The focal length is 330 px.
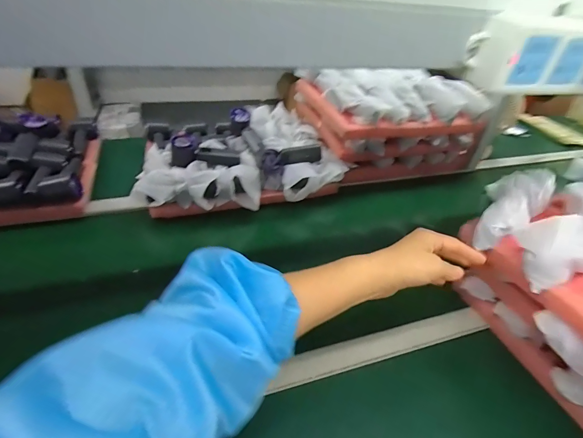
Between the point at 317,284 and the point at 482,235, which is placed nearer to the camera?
the point at 317,284

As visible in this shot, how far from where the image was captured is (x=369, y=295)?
1.099ft

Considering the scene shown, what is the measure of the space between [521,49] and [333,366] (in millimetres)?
434

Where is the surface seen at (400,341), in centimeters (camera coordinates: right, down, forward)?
(17.4, 19.5, 52.5)

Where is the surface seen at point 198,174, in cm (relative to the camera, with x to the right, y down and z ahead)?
(-20.5, -9.8, 73.1)

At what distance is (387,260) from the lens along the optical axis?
333 mm

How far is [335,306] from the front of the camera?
32.0cm

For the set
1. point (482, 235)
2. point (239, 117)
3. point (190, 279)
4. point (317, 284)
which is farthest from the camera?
point (239, 117)

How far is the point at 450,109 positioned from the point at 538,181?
398mm

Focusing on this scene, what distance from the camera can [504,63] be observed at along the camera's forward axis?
0.246m

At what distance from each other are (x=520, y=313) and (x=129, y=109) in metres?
2.682

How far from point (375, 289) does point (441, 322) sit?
0.952 feet

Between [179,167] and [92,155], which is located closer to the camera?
[179,167]

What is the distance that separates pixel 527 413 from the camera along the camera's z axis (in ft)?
1.865

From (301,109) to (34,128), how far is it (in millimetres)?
713

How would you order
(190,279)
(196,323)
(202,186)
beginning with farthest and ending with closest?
(202,186)
(190,279)
(196,323)

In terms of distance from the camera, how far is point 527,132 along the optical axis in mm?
1277

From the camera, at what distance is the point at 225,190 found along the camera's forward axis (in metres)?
0.703

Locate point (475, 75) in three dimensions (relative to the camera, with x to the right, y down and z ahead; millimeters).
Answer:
(147, -115, 264)

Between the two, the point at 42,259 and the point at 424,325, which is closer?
the point at 424,325

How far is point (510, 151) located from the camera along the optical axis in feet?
4.021

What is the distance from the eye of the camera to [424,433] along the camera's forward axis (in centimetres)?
63.7

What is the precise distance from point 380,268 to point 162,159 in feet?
2.020
